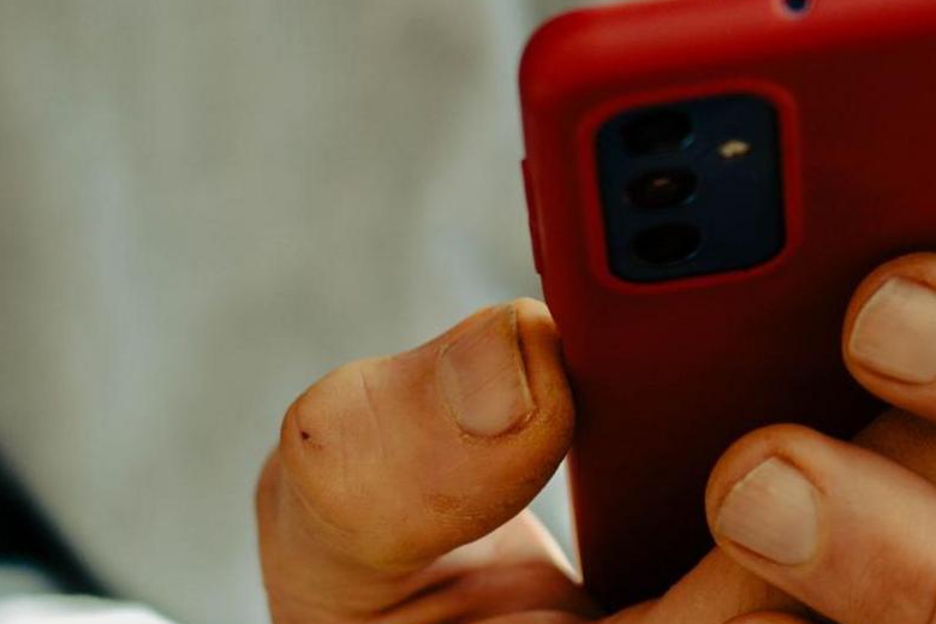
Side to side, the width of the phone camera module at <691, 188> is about two centimetres.
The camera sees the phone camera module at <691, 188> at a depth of twenty-four centimetres.
